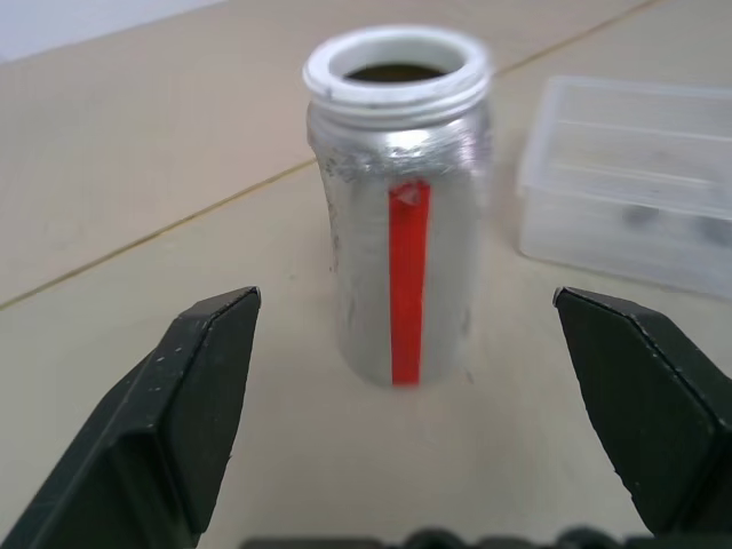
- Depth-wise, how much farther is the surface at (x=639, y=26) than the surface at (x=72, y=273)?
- Around 18.8 centimeters
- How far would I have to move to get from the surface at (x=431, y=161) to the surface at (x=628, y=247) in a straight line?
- Around 13.2 centimeters
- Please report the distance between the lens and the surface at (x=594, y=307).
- Around 8.8 centimeters
